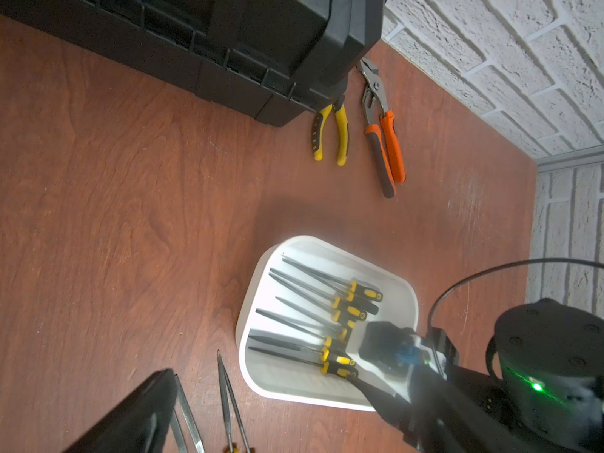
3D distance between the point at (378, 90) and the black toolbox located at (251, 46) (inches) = 10.9
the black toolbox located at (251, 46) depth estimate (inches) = 8.0
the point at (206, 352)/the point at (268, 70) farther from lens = point at (206, 352)
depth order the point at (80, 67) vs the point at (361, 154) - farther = point at (361, 154)
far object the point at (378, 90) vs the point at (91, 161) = point at (378, 90)
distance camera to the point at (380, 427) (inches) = 16.3
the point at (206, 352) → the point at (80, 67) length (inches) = 12.0
